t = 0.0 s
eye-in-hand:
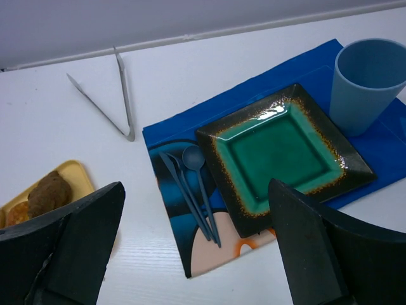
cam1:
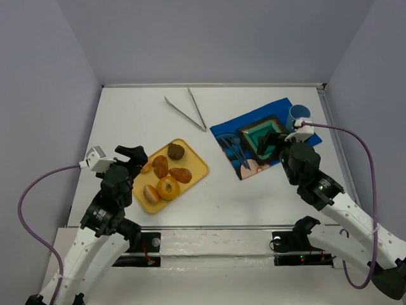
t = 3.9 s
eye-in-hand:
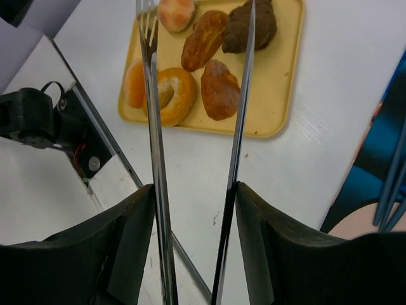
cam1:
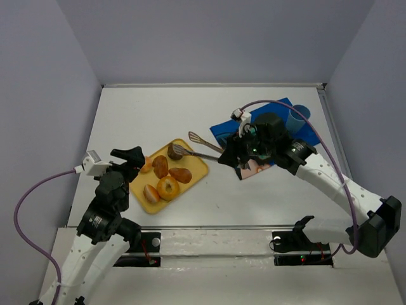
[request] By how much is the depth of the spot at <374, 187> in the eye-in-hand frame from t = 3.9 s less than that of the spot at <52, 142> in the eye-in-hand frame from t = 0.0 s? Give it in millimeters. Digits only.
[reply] 259
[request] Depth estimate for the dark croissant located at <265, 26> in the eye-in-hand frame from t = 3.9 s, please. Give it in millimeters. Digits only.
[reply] 324
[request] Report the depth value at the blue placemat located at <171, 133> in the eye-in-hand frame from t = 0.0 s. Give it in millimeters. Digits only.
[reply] 476
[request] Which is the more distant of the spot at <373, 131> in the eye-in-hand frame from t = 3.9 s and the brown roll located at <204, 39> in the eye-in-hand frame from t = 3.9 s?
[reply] brown roll located at <204, 39> in the eye-in-hand frame from t = 3.9 s
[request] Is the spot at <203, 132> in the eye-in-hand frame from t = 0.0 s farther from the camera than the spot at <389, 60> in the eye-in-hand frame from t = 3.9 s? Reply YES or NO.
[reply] YES
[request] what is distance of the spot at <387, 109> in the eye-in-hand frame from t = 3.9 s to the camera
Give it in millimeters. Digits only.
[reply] 294
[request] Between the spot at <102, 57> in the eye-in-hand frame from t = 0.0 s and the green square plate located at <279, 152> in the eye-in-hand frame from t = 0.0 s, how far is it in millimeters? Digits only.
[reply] 537
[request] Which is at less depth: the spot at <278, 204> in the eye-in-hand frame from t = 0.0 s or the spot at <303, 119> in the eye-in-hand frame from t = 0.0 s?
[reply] spot at <278, 204> in the eye-in-hand frame from t = 0.0 s
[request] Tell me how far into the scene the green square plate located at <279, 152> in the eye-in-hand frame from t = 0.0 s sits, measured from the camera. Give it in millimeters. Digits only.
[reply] 397
